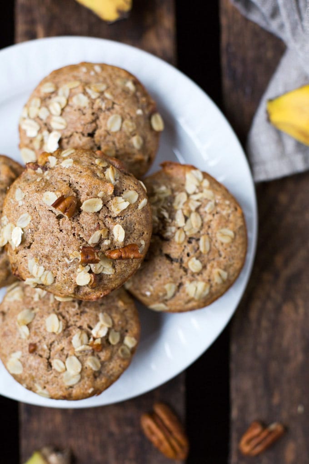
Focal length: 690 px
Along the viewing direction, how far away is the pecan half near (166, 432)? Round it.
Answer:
37 cm
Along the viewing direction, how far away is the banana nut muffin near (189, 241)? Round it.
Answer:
33 cm
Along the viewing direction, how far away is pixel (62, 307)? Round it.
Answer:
32 cm
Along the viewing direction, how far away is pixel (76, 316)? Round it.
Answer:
32 cm
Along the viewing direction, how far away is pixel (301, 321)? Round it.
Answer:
38 cm
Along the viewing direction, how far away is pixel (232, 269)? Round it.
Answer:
33 cm
